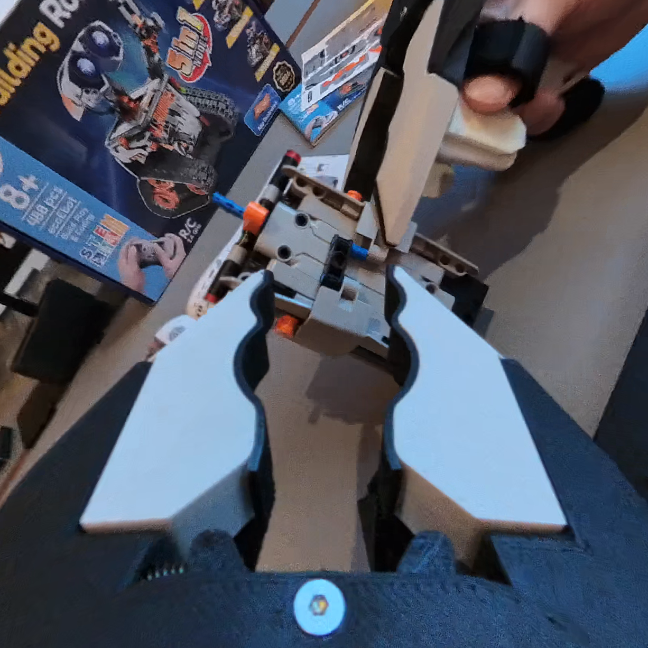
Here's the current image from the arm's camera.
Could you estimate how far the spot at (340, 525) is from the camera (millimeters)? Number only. 217
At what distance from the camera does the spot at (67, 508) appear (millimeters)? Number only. 67
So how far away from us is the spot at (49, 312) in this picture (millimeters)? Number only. 529
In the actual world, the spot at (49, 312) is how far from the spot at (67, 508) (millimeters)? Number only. 550
